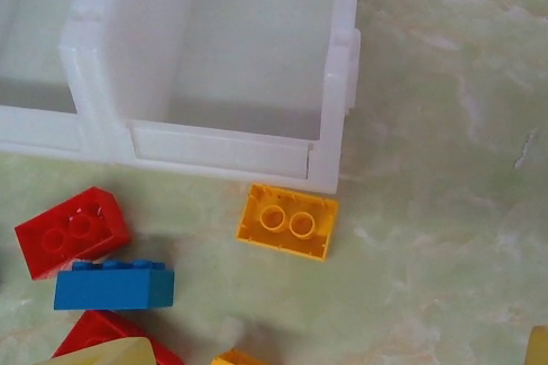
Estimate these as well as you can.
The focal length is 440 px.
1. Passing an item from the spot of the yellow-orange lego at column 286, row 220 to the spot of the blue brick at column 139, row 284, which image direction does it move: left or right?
left
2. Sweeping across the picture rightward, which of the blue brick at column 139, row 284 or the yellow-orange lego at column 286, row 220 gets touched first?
the blue brick
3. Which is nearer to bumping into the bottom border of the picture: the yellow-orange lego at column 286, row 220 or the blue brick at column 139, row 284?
the blue brick
